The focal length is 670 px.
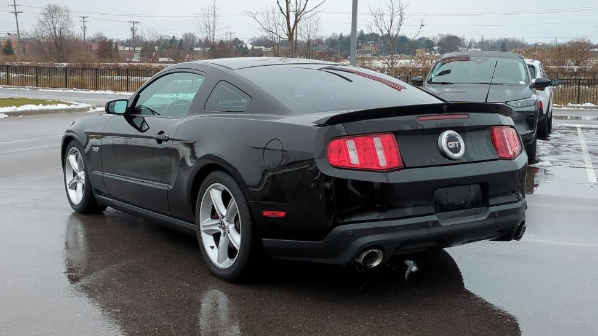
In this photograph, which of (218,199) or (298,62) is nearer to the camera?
(218,199)

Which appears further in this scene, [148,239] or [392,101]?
[148,239]

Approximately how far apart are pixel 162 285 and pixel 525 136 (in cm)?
689

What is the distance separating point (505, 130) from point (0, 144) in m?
10.6

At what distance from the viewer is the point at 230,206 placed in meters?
4.46

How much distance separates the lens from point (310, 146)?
3.91 metres

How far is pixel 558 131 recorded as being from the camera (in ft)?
53.0

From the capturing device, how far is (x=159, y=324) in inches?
148

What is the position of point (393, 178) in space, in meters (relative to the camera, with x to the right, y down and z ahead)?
(0.55, 0.06, 3.87)

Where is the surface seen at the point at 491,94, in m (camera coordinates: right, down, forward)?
(2.93, -1.12, 10.21)

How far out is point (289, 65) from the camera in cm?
529

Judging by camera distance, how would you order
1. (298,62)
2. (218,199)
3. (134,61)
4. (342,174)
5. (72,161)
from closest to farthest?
(342,174) → (218,199) → (298,62) → (72,161) → (134,61)

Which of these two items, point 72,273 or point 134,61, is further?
point 134,61

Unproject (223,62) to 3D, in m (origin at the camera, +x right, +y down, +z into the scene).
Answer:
(-0.59, -0.82, 5.20)

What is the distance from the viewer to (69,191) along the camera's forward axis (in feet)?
22.5

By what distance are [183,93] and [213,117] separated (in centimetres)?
70

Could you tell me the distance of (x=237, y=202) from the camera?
428cm

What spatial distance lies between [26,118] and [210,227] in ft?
52.8

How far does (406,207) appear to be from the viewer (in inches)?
154

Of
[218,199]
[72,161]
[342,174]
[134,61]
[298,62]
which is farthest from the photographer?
[134,61]

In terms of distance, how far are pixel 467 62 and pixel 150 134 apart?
7.94 m

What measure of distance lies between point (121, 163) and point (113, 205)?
1.62ft

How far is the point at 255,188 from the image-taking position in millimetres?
4156
